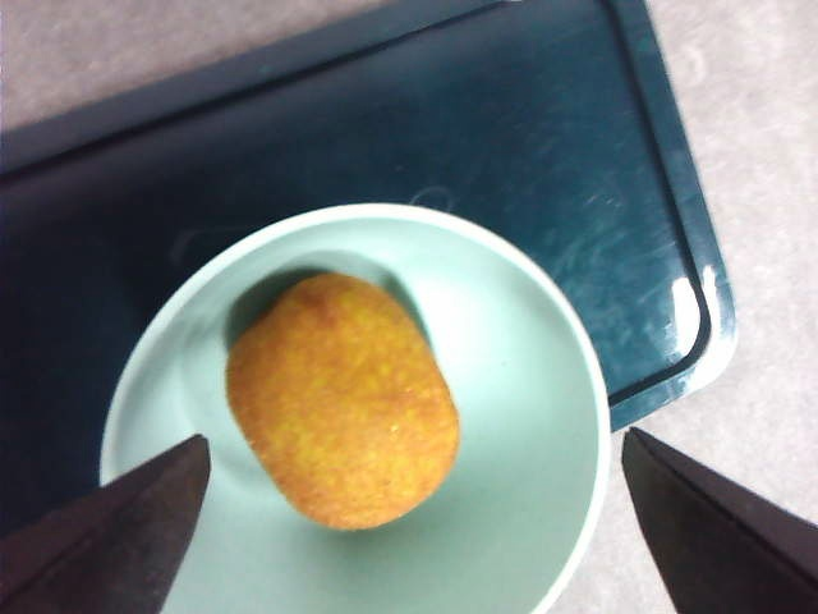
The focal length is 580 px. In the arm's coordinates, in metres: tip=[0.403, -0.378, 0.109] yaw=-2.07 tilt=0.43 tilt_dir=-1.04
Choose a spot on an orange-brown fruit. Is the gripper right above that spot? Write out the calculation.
Orange-brown fruit: pixel (343, 401)
Spot straight below the gripper: (399, 424)
Offset right in the picture ≈ -0.014 m
Offset up in the picture ≈ 0.007 m
Picture right, in the arm's axes = (cos(yaw), sin(yaw)) = (cos(-2.07), sin(-2.07)) = (-0.479, -0.878)
Picture up, in the arm's axes = (-sin(yaw), cos(yaw)) = (0.878, -0.479)
Move = offset right · picture right + offset up · picture up = -0.014 · (-0.479, -0.878) + 0.007 · (0.878, -0.479) = (0.013, 0.009) m
Target = tip + move = (0.403, -0.378) + (0.013, 0.009) = (0.416, -0.369) m
Length of the move = √(0.013² + 0.009²) = 0.016 m
Lined up (within 0.02 m)? 0.016 < 0.02, so yes
